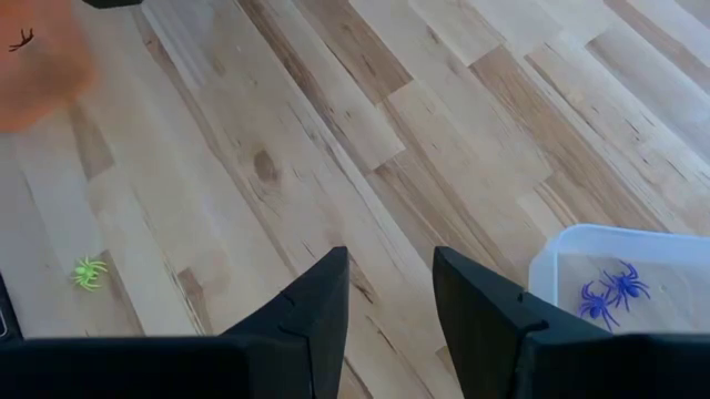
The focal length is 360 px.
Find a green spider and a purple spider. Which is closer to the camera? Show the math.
Green spider: pixel (90, 266), depth ≈ 31.2 cm
Purple spider: pixel (595, 303), depth ≈ 25.9 cm
Comparison: 25.9 < 31.2
Closer to the camera: purple spider
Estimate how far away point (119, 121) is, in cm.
34.6
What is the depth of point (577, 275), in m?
0.266
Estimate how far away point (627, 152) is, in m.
0.285
